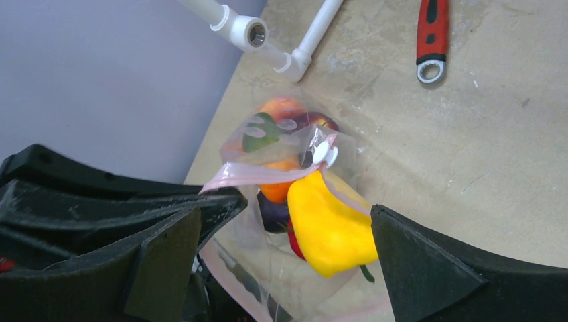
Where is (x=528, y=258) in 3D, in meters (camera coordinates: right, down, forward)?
(0.230, 0.090, 0.277)

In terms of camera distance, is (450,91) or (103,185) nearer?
(103,185)

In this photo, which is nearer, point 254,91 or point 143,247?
point 143,247

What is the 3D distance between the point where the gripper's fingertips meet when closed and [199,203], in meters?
0.062

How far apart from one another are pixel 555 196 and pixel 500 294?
0.989 ft

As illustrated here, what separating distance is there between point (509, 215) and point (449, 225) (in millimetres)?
56

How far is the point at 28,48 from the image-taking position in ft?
1.293

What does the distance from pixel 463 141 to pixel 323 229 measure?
214 millimetres

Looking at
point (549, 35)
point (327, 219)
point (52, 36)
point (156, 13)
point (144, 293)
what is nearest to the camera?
point (144, 293)

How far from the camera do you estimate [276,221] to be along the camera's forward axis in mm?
374

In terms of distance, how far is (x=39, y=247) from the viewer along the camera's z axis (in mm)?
131

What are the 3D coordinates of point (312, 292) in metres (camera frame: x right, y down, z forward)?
(0.032, 0.176, 0.400)

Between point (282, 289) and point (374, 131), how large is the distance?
10.37 inches

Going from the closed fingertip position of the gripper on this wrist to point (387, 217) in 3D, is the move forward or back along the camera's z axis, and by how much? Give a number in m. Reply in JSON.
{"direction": "back", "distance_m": 0.023}

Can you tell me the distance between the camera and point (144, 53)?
493 mm

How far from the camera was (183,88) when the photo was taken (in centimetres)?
56.6

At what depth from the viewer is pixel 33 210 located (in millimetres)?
130

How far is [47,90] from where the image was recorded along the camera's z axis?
0.427m

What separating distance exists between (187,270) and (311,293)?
0.312 m

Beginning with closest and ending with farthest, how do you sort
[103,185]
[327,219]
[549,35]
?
[103,185] → [327,219] → [549,35]

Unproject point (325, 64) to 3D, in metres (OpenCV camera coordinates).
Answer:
(0.057, -0.160, 0.463)

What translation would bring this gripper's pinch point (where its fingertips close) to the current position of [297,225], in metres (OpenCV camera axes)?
(0.008, 0.023, 0.090)

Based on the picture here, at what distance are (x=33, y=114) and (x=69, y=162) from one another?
37.7 centimetres

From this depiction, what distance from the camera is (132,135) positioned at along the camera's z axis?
0.540m

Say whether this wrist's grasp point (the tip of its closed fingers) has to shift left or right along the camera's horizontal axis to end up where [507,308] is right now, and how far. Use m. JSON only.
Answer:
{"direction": "right", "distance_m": 0.045}

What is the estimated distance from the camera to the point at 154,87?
52.9 centimetres

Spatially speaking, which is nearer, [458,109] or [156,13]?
[458,109]
